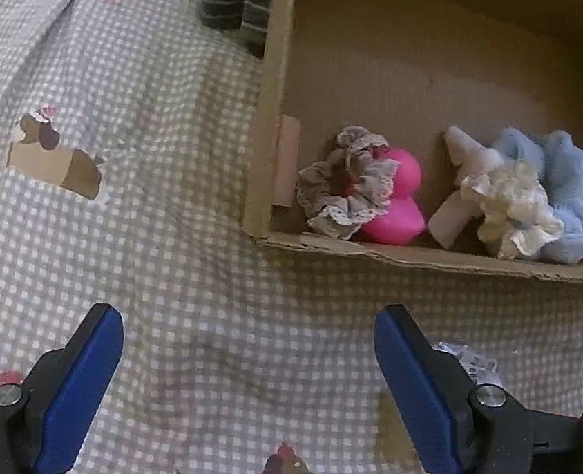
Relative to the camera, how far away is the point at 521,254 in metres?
0.204

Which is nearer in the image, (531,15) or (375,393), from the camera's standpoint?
(375,393)

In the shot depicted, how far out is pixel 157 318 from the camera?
0.656 ft

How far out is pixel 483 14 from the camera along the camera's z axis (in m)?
0.264

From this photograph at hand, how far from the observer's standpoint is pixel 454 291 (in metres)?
0.231

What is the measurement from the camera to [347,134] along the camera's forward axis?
0.242 metres

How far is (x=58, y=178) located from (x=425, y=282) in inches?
8.46

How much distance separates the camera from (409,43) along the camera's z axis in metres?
0.258

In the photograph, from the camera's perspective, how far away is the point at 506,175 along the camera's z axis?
224 mm

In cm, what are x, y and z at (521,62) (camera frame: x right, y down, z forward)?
(18.0, -12.7, 27.2)

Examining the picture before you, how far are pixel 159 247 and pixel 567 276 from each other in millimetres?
204

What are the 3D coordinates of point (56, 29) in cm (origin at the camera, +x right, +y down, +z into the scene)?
(-17.0, -15.0, 24.9)

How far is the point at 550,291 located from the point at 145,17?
344 millimetres

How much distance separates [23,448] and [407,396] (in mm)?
83

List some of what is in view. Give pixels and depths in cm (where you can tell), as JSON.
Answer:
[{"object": "cream scrunchie", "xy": [516, 206], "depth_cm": 20.7}, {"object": "beige scrunchie", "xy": [340, 188]}, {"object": "light blue fluffy cloth", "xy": [568, 185], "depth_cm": 22.8}, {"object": "pink duck toy", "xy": [398, 195]}, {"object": "open cardboard box", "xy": [461, 264], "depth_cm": 16.5}]

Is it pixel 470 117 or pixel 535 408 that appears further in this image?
pixel 470 117

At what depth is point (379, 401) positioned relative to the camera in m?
0.210

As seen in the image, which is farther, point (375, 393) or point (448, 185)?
point (448, 185)
